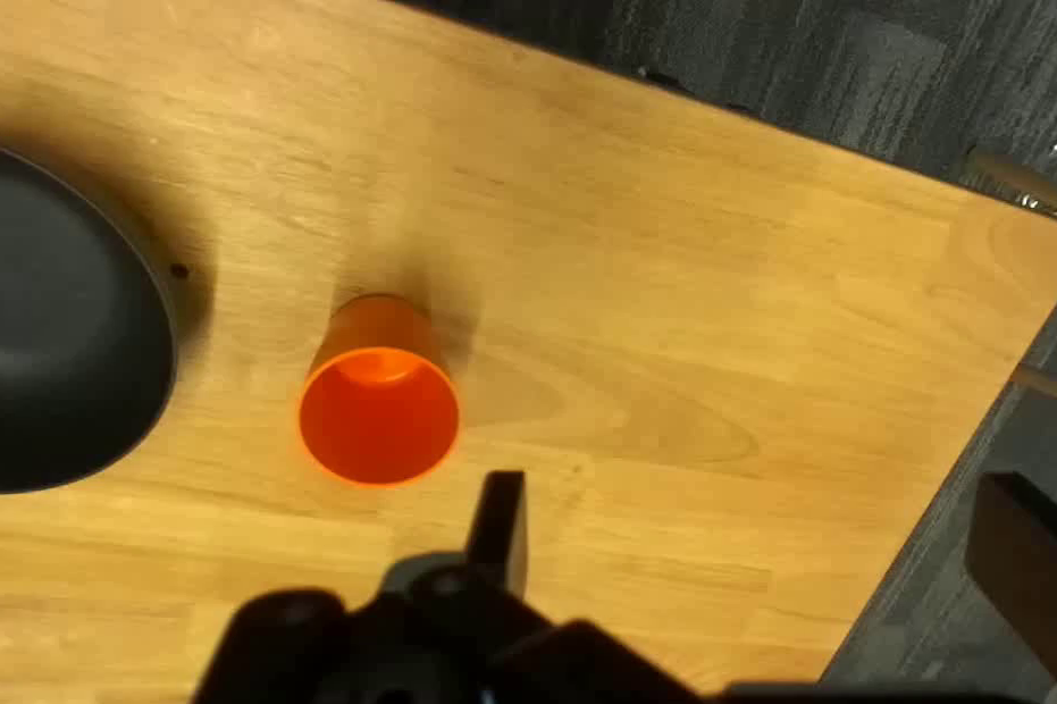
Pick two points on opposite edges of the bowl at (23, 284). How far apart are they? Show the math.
Actual size ≈ 15.4 cm
Edges: (23, 159), (23, 492)
Size in pixels = 492 − 159 = 333 px
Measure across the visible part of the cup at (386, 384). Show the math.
Actual size ≈ 10.1 cm
Edges: (361, 484), (409, 300)
Size in pixels = √((409 − 361)² + (484 − 300)²) = 190 px
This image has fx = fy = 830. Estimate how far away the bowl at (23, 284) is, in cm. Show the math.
Distance from the camera = focal length × actual size / size in pixels = 830 × 15.4 / 333 = 38.4 cm
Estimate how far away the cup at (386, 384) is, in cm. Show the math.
Distance from the camera = focal length × actual size / size in pixels = 830 × 10.1 / 190 = 44.1 cm
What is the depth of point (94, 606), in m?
0.514
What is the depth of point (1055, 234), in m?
0.515
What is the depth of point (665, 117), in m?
0.427
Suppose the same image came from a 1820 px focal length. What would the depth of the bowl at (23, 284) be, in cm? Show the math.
Distance from the camera = focal length × actual size / size in pixels = 1820 × 15.4 / 333 = 84.2 cm
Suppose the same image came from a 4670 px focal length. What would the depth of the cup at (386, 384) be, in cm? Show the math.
Distance from the camera = focal length × actual size / size in pixels = 4670 × 10.1 / 190 = 248.2 cm
